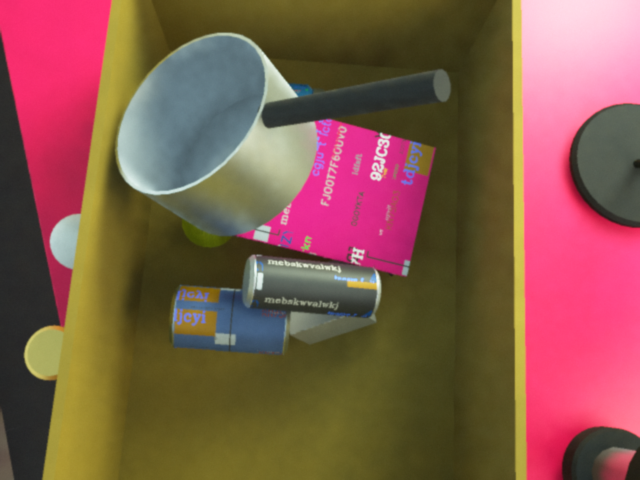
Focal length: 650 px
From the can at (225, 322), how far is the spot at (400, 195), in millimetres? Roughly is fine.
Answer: Just about 235 mm.
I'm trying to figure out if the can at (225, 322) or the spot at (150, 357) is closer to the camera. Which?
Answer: Should be the can at (225, 322).
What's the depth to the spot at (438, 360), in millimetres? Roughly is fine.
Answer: Maybe 784 mm.
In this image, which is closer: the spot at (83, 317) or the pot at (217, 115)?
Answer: The spot at (83, 317) is nearer the lens.
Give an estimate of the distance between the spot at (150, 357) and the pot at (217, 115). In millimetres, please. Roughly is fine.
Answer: It comes to 294 mm.
